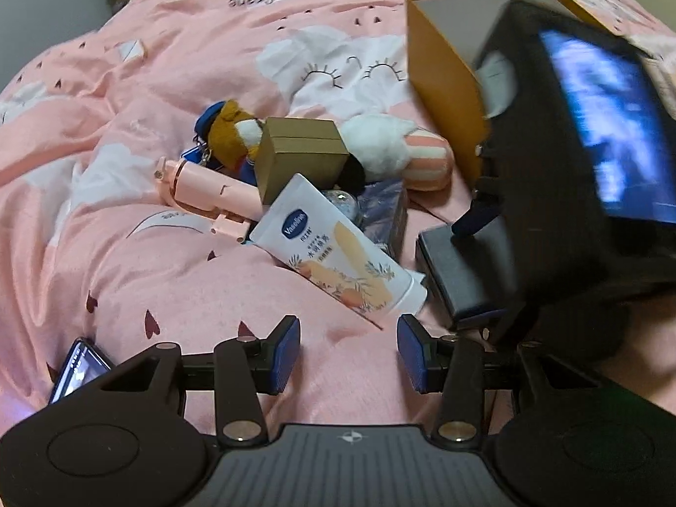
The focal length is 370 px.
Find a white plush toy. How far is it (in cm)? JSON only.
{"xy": [391, 148], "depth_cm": 29.7}
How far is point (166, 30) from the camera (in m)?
0.484
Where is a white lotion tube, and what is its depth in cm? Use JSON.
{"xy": [304, 230], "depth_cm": 23.1}
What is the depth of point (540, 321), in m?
0.145
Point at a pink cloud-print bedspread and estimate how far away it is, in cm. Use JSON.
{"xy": [295, 29], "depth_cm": 41.9}
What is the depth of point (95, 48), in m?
0.415
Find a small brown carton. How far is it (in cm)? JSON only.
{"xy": [306, 146], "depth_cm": 26.9}
